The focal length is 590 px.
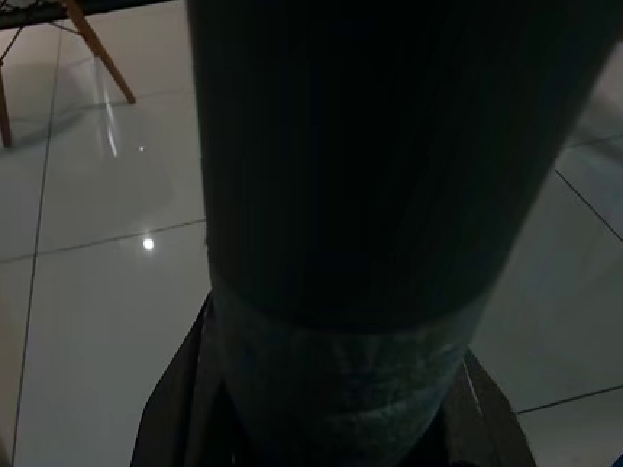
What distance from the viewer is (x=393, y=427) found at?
0.061m

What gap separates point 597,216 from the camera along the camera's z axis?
3.715 ft

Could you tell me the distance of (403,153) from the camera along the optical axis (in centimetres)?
4.6

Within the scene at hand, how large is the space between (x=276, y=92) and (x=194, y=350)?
0.138 feet

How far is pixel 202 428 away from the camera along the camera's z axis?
64mm

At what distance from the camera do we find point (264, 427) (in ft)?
0.208

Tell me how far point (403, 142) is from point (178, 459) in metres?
0.042

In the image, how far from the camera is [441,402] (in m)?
0.066

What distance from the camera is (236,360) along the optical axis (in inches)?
2.38

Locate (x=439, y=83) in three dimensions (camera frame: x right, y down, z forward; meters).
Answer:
(0.009, -0.011, 0.044)

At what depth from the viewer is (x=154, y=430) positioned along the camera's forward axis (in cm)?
6.7

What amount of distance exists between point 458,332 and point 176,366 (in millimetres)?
37

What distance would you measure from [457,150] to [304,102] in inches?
0.49

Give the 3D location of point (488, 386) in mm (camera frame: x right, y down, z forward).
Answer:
(23, 20, 76)

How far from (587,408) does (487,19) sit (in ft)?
3.109

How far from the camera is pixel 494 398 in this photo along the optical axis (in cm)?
7.5

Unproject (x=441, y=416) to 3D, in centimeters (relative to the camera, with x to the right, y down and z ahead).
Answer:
(1.5, 2.2, 7.0)
